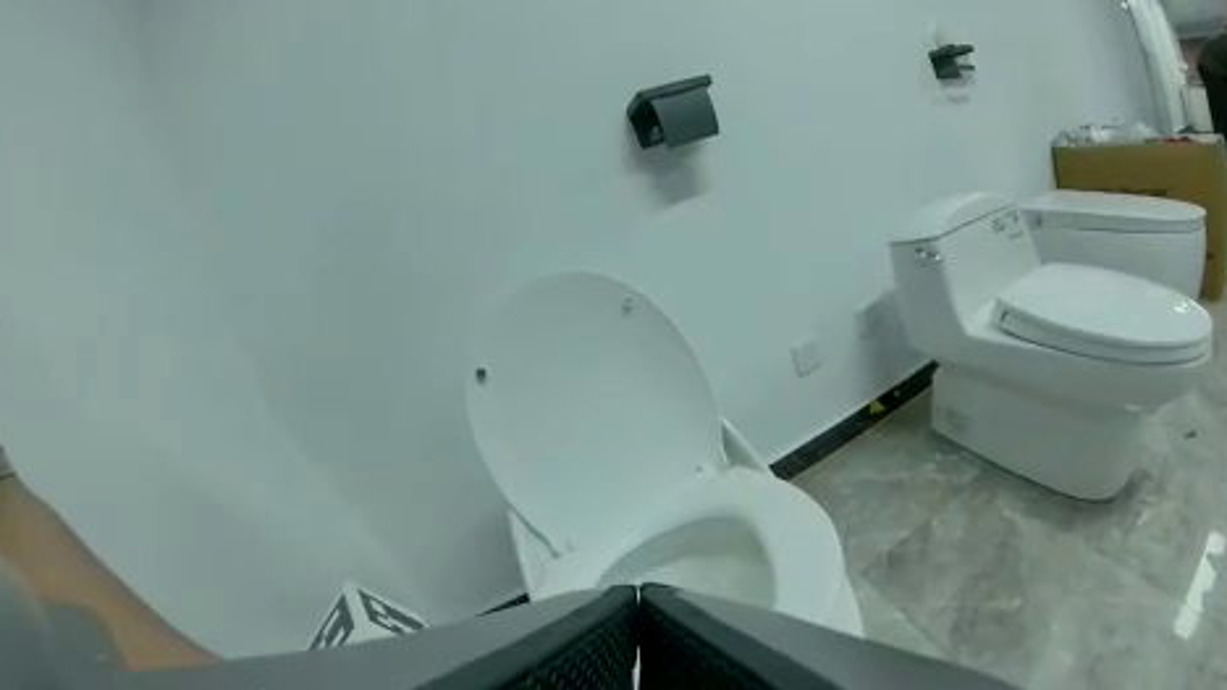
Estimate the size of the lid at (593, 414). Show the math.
True size ≈ 38.7 cm
Edge pixels: (525, 289), (642, 504)
Size in the image = sqrt((642 - 525)^2 + (504 - 289)^2) = 245 px
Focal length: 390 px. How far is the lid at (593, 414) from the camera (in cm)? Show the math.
Distance = focal length * true size / size in the image = 390 * 38.7 / 245 = 61.6 cm
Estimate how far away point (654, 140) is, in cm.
78.8
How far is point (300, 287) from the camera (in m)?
0.71
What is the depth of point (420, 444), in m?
0.87
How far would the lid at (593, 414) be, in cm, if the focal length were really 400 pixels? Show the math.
Distance = focal length * true size / size in the image = 400 * 38.7 / 245 = 63.2 cm
